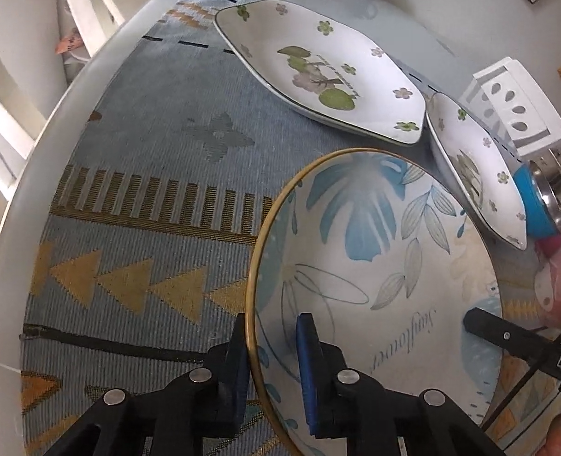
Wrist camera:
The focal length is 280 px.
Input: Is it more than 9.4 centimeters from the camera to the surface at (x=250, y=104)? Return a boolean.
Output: True
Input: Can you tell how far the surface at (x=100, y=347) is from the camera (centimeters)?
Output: 9.7 centimeters.
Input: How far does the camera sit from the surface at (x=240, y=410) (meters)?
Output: 0.070 meters.
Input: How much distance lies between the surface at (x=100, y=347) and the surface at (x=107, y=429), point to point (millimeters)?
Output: 61 millimeters.
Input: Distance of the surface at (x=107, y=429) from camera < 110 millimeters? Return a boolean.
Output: True
